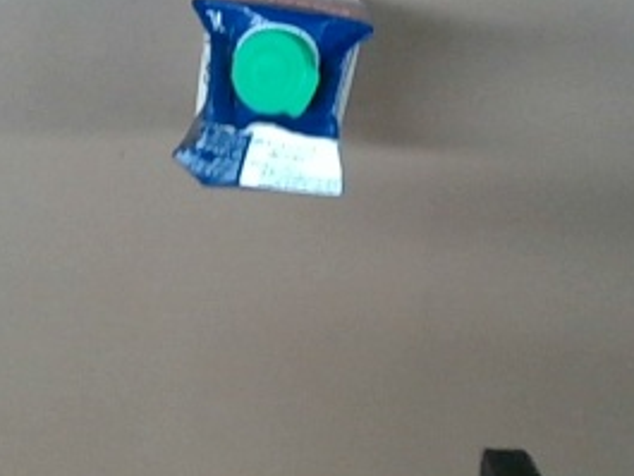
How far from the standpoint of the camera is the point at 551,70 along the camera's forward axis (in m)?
0.54

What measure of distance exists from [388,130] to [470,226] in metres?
0.08

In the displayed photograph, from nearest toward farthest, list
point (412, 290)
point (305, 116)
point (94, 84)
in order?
point (305, 116)
point (94, 84)
point (412, 290)

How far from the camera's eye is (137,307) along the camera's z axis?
587 mm

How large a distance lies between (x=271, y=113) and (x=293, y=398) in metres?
0.30

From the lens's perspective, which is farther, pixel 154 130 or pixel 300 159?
pixel 154 130

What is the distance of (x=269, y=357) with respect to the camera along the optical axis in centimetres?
59.9

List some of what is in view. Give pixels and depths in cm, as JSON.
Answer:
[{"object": "milk", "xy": [276, 92], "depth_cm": 34.2}]

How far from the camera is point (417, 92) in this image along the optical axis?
0.55m

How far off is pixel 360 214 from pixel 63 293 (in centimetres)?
19.3

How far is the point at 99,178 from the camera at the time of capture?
560 millimetres

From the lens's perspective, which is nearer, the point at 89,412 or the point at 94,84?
the point at 94,84

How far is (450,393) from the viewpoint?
608mm

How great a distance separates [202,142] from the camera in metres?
0.35

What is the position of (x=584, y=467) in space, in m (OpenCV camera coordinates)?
(0.172, 0.147, 0.625)

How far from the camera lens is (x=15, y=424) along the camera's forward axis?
61.4 centimetres

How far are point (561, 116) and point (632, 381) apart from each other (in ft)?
0.59

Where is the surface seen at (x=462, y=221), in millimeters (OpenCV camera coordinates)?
(88, -11, 571)
